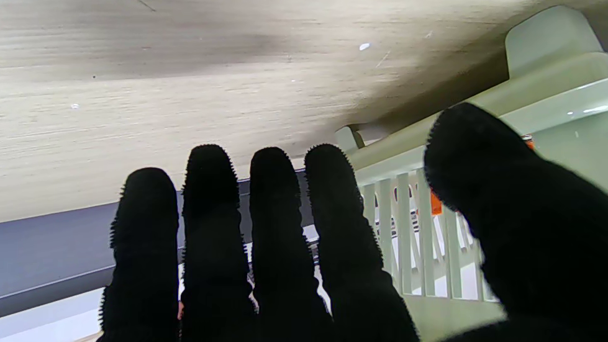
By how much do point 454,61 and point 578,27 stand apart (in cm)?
6.6

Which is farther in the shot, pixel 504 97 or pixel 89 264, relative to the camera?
pixel 89 264

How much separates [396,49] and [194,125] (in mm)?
138

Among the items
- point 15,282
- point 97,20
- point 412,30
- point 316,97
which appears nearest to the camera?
point 97,20

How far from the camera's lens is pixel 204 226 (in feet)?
0.32

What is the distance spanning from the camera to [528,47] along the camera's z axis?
0.21m

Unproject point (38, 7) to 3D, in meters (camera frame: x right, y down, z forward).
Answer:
(-0.083, -0.052, 0.100)

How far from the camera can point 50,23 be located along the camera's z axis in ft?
0.35

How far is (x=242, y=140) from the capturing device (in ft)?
0.97

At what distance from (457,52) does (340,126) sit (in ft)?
0.43

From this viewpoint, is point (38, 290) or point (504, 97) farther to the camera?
point (38, 290)

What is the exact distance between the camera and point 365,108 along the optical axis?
0.30 m

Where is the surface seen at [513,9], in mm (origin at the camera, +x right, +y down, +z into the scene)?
(112, -87, 195)

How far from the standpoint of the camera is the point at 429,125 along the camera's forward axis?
252 millimetres

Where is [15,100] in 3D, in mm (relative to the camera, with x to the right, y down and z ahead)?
(-131, -32, 142)

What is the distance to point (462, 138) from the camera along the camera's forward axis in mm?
83

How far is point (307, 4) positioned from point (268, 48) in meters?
0.03

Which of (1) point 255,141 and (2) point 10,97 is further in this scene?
(1) point 255,141

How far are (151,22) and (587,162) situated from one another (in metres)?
0.21

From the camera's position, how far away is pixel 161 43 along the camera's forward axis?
0.446ft

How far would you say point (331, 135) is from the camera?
365mm

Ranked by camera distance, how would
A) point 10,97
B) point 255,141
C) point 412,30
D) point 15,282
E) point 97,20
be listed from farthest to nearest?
point 15,282, point 255,141, point 412,30, point 10,97, point 97,20

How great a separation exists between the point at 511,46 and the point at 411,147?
3.34 inches
